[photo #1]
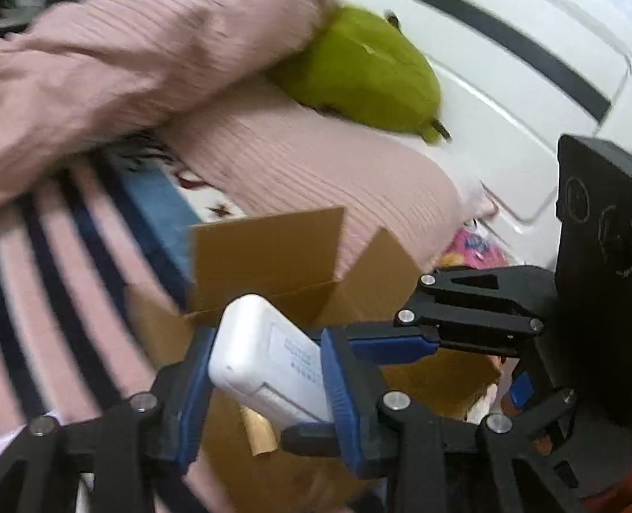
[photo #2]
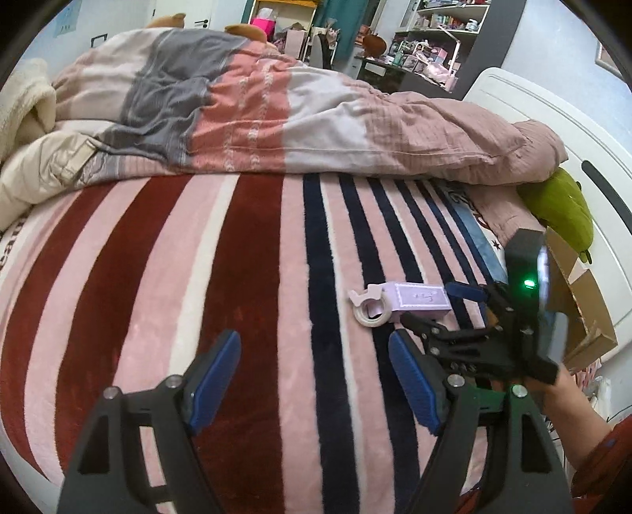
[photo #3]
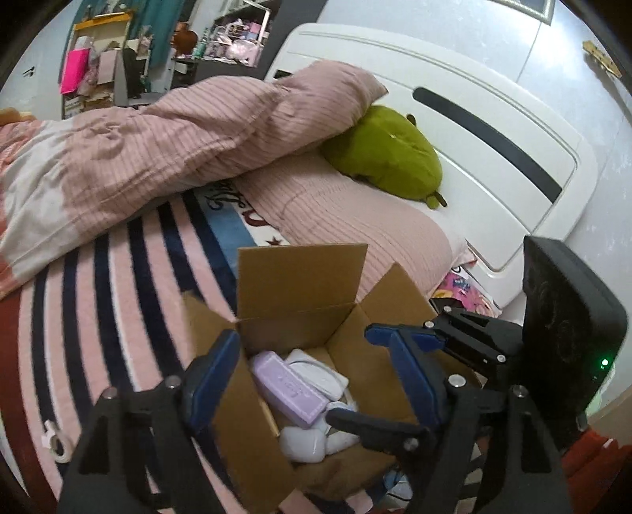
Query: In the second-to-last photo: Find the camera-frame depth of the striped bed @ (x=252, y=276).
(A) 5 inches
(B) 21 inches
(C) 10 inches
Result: C
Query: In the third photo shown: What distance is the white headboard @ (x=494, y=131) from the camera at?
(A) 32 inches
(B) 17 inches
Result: B
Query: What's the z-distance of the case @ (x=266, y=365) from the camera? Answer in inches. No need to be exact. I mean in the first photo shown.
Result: 4 inches.
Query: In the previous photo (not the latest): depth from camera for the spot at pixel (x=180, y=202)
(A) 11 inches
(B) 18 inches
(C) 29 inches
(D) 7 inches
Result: A
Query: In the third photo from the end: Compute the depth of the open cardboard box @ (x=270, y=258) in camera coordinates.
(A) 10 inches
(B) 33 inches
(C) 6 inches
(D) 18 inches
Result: A
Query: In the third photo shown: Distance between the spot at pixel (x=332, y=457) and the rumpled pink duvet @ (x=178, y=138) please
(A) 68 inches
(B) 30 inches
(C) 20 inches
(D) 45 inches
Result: C
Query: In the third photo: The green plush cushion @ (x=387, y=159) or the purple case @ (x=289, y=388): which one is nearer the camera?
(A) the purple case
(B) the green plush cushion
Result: A
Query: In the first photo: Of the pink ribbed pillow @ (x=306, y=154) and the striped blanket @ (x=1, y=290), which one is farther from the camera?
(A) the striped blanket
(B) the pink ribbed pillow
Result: B
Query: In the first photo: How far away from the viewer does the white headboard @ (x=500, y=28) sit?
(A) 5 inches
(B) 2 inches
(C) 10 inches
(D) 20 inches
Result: D
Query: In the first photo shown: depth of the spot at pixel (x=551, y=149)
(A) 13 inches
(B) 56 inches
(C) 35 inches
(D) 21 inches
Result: D
